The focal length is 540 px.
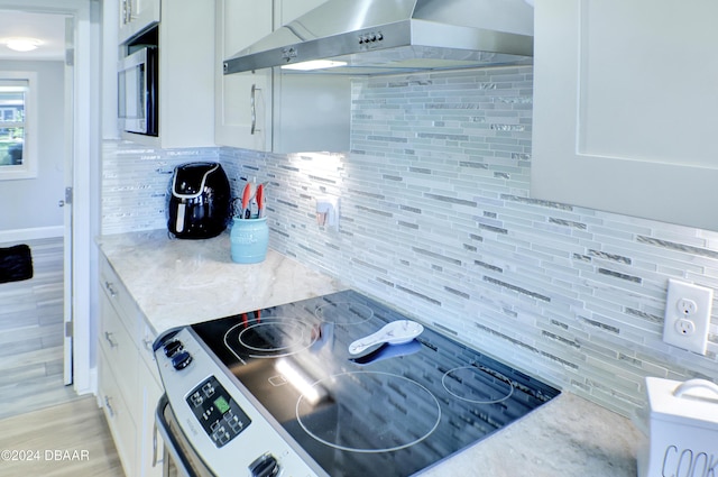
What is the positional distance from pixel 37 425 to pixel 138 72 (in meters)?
1.74

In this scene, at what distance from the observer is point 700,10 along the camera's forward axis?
580 millimetres

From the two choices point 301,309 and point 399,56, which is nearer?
point 399,56

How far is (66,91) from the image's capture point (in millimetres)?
2664

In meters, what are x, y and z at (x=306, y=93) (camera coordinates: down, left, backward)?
(-0.43, 0.15, -1.60)

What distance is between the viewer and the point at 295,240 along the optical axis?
2148 millimetres

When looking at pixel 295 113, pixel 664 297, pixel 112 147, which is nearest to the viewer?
pixel 664 297

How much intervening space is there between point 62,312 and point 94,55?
7.29 ft

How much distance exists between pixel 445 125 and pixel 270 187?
111cm

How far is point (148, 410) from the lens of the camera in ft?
5.39

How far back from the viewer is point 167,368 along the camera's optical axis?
4.37 ft

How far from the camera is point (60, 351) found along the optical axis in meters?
3.36

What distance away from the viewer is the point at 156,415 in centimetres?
137

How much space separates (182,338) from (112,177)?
1450 millimetres

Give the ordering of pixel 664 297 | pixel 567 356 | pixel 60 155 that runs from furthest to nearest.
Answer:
1. pixel 60 155
2. pixel 567 356
3. pixel 664 297

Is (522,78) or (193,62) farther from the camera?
(193,62)

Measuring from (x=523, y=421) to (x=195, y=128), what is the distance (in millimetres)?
1536

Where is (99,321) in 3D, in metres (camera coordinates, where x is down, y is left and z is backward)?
(0.41, 1.29, -2.68)

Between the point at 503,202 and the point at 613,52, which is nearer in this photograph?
the point at 613,52

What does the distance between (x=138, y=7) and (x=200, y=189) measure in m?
0.79

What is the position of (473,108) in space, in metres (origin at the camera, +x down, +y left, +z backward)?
(-0.31, -0.27, -1.28)

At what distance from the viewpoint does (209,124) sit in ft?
6.67

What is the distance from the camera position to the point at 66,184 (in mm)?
2820
